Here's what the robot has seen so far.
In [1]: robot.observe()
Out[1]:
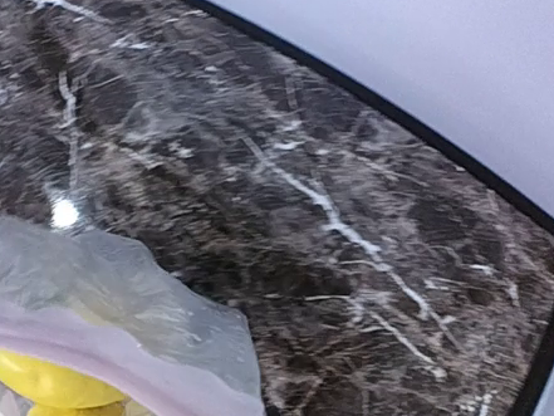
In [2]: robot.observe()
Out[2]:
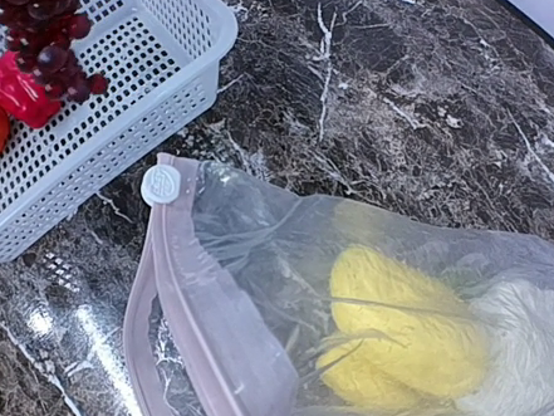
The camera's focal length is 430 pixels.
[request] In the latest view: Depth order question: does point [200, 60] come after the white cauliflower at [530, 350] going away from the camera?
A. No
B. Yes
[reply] B
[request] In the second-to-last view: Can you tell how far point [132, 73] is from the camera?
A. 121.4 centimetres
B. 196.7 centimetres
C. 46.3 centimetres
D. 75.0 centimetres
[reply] C
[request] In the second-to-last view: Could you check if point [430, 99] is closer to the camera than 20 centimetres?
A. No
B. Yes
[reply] A
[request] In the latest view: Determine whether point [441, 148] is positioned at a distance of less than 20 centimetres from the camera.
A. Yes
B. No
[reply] B
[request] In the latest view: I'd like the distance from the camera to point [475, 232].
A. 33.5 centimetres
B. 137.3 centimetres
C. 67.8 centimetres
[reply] A
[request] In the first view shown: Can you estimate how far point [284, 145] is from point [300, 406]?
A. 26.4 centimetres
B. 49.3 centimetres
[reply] A
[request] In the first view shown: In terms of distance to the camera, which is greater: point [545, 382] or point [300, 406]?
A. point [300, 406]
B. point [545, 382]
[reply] B
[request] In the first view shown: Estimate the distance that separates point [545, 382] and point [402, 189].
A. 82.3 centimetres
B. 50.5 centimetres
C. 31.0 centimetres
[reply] C
